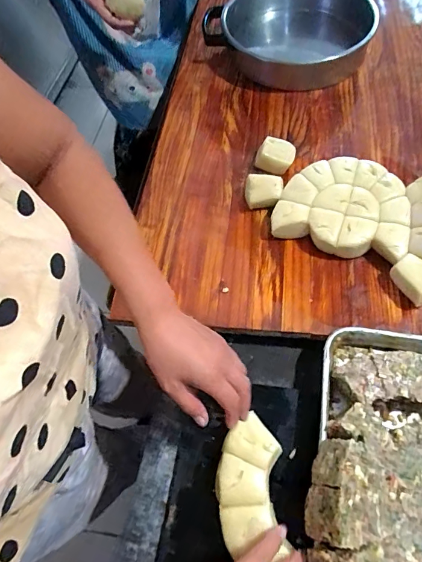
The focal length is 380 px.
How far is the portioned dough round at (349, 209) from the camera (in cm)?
62.5
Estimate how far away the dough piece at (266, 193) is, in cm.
64.8
